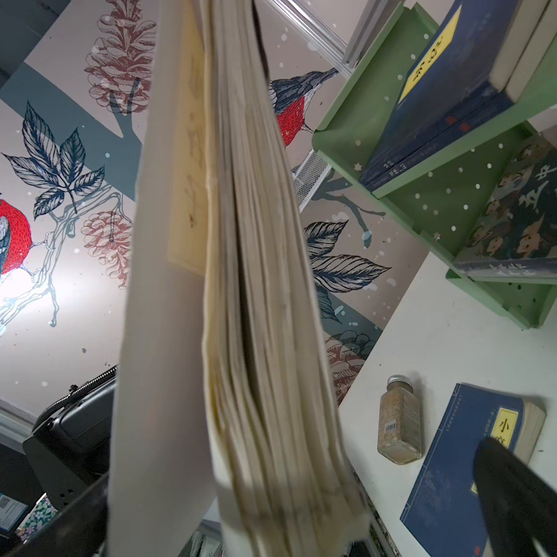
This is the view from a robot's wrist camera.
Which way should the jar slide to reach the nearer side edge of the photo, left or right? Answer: Right.
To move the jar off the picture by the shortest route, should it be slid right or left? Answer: Right.
